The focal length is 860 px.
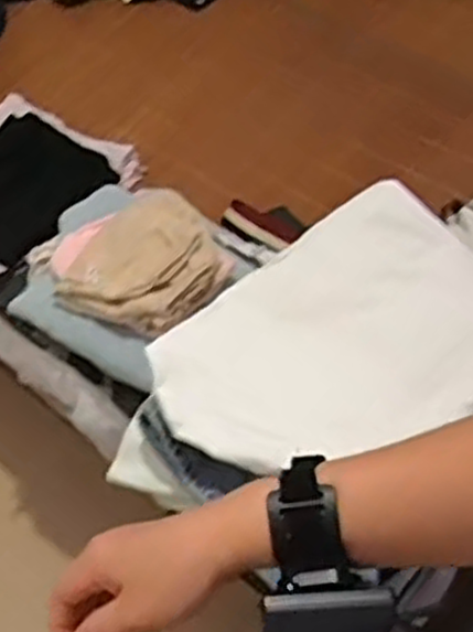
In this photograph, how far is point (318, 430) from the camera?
2.142 feet

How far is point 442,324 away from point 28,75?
38.52 inches

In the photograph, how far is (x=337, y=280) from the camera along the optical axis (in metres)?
0.74

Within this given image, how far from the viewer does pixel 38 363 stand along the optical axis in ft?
3.32

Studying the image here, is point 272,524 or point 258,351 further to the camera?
point 258,351

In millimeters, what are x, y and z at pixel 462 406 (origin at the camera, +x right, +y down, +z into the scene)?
(171, 68, 645)

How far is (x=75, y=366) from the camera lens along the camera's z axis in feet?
3.15

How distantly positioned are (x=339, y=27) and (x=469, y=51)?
23.5 centimetres

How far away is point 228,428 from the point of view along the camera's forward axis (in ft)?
2.18

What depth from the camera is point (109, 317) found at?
898 millimetres

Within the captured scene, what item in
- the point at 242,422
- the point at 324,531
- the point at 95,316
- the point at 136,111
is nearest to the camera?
the point at 324,531

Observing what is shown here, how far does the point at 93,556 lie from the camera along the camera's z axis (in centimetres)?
46.8

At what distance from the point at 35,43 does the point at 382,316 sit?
3.222 feet

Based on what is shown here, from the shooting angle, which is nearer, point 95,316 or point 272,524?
point 272,524

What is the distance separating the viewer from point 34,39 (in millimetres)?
1448

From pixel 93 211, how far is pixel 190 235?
208 mm

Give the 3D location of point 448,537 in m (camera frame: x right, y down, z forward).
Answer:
(0.105, 0.110, 0.424)

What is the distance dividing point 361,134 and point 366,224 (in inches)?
23.39

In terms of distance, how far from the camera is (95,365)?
0.93m

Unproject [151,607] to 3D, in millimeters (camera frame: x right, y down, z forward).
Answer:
(-44, 151, 448)

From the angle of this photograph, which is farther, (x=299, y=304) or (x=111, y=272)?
(x=111, y=272)

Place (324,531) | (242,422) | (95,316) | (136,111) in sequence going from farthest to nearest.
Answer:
(136,111) → (95,316) → (242,422) → (324,531)

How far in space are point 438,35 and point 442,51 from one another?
1.83 inches
